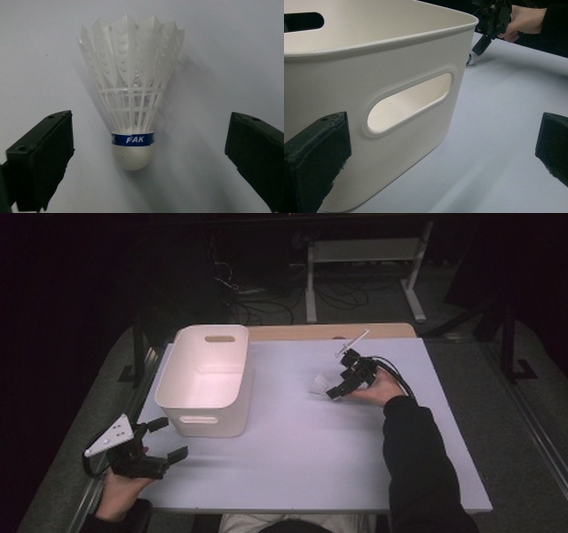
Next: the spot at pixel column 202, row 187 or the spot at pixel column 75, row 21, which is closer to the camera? the spot at pixel column 202, row 187
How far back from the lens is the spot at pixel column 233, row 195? about 11.7 cm
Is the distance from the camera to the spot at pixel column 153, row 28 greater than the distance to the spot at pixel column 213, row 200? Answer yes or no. no
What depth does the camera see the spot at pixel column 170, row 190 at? about 11.9 cm
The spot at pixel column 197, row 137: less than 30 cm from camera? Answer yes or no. yes
